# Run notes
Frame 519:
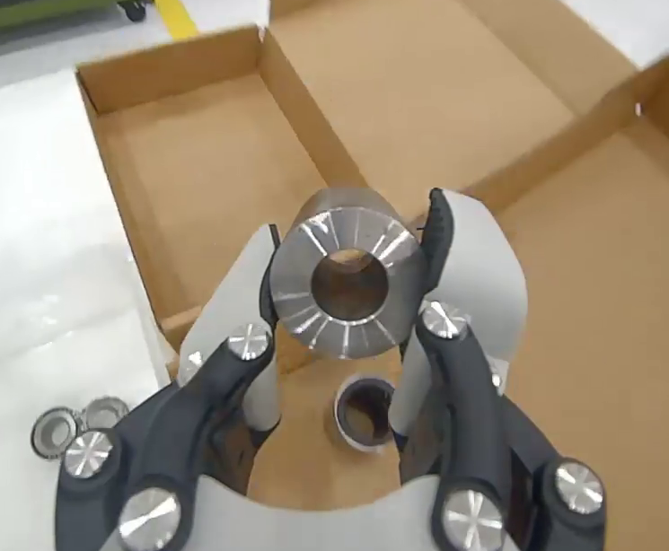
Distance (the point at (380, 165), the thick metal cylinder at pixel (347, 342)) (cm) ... 31
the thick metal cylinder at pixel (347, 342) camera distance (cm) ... 11
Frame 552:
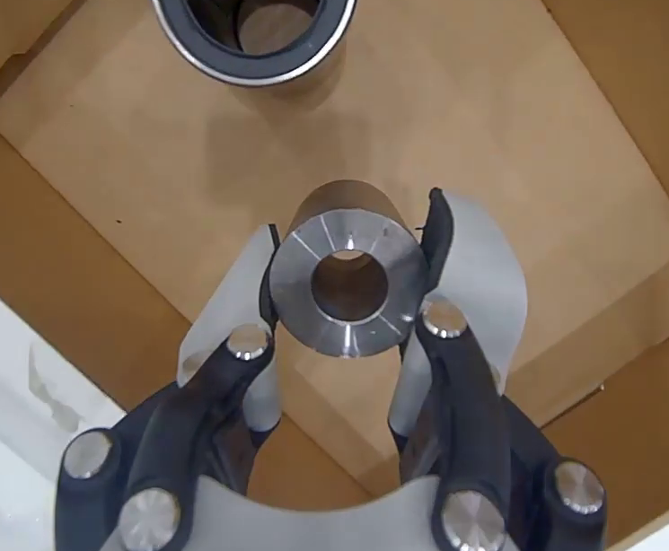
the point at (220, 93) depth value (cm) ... 17
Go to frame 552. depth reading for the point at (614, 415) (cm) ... 20
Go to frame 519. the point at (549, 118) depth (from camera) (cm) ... 38
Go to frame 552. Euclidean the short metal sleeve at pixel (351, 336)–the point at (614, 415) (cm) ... 16
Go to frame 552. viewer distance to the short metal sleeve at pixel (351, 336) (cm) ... 11
